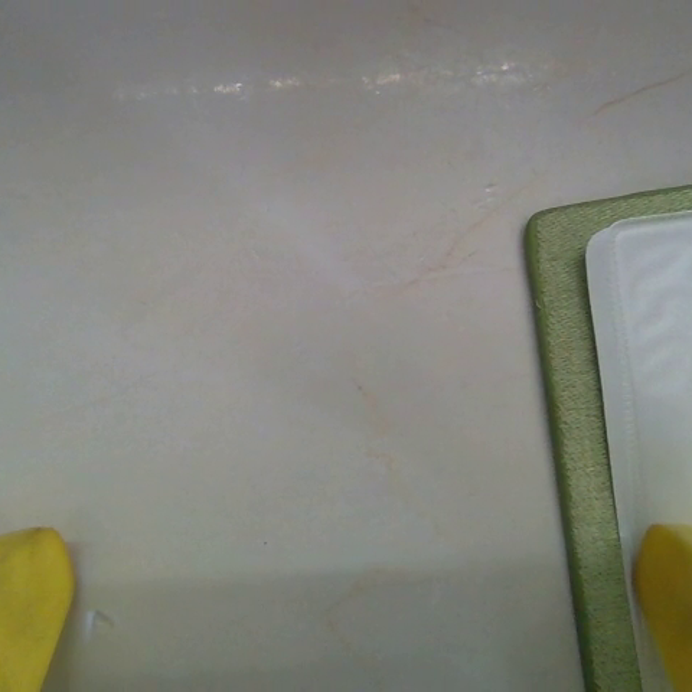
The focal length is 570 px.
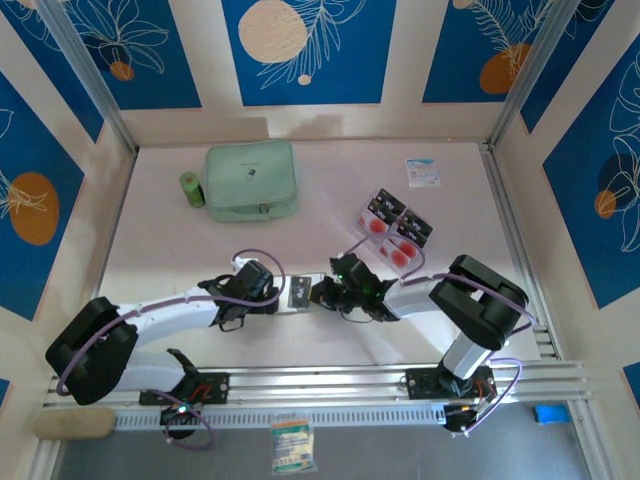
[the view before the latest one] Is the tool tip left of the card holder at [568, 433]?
yes
